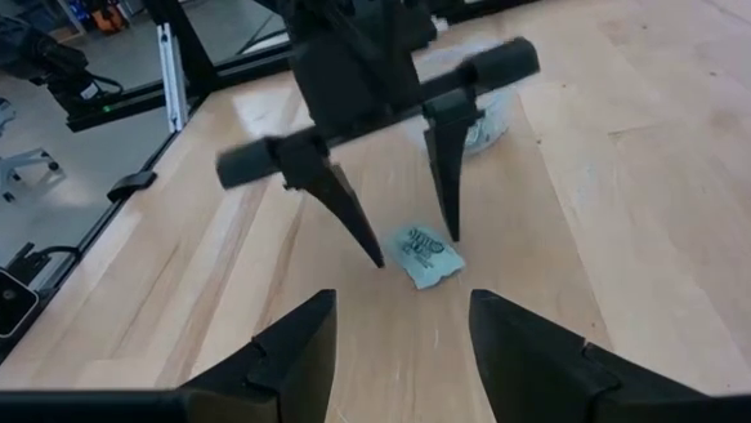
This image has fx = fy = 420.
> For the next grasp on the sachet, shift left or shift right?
right
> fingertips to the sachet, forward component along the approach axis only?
approximately 6.1 in
